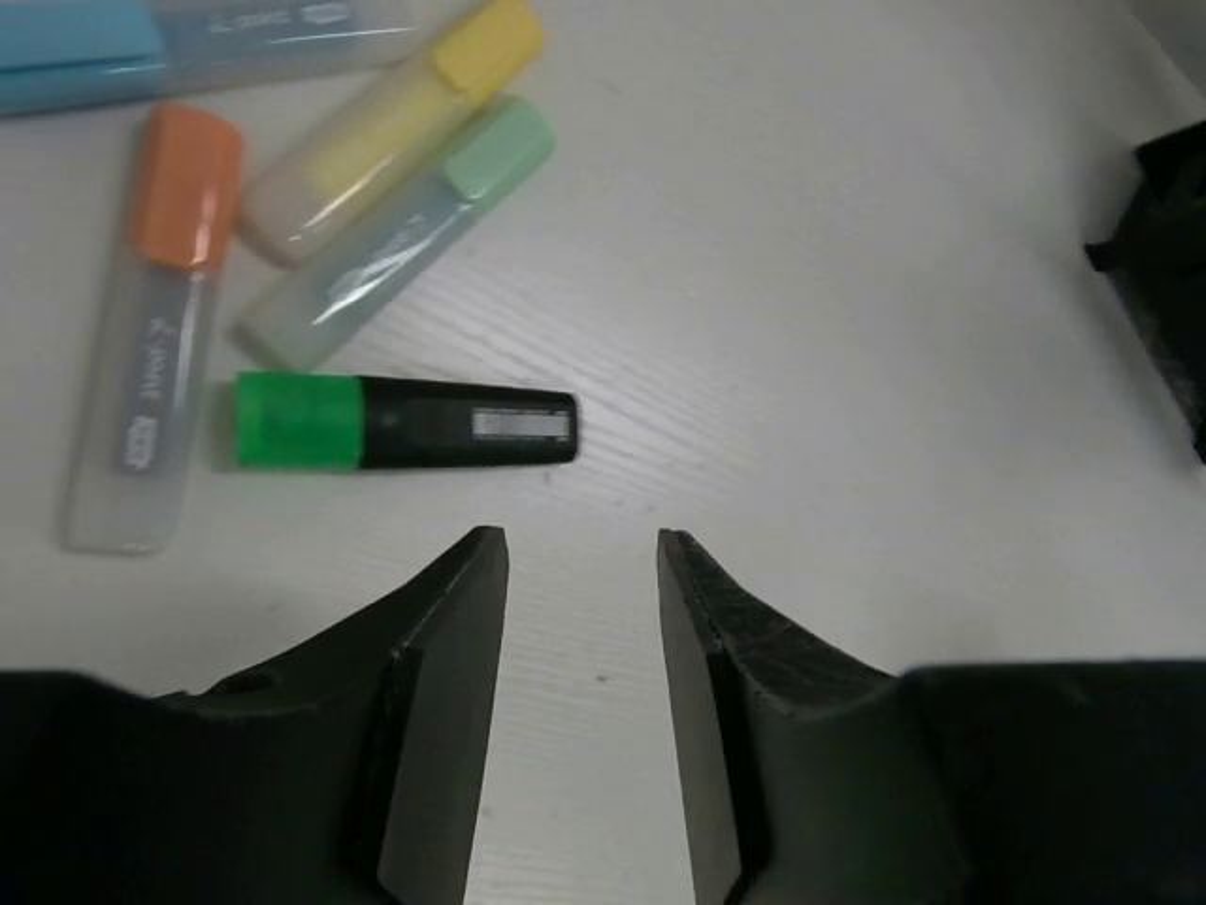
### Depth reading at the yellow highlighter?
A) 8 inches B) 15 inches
A) 8 inches

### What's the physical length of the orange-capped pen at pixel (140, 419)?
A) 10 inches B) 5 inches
B) 5 inches

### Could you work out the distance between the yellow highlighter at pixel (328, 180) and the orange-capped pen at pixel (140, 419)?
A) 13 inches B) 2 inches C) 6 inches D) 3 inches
D) 3 inches

